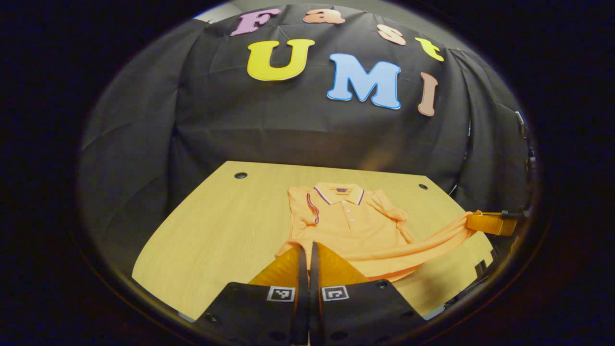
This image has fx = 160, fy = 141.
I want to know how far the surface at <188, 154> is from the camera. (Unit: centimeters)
Approx. 76.9 cm.
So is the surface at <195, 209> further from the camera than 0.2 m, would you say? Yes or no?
Yes.
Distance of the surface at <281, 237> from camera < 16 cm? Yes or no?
No.
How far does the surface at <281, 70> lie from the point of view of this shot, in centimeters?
Approx. 57.0 cm.
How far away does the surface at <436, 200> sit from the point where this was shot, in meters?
Approx. 0.498 m.
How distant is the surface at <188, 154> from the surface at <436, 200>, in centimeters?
Approx. 139.7 cm.
